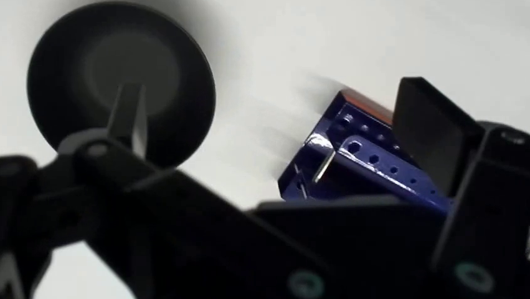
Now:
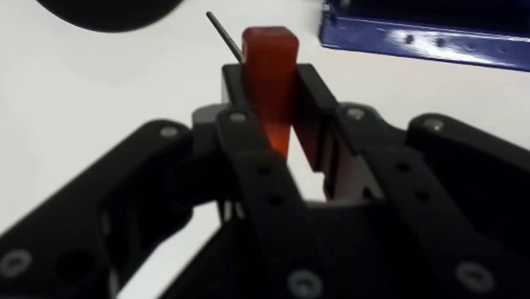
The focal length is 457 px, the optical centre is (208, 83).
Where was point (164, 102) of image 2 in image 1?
hidden
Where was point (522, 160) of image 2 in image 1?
on the gripper
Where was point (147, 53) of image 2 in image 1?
hidden
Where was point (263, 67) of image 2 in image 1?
moved
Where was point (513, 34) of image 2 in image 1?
hidden
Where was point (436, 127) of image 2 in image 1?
on the gripper
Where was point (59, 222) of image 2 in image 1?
on the gripper
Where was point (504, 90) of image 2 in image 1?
hidden
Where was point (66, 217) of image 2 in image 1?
on the gripper
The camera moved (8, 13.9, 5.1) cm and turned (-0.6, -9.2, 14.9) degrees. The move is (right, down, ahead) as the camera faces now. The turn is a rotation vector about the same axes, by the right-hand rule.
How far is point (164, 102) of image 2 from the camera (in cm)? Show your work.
Same point in image 1: hidden, so can't triangulate
Estimated depth: about 48.7 cm
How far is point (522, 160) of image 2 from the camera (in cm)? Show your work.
Same point in image 1: it moves with the camera, so can't triangulate
Estimated depth: about 10.7 cm
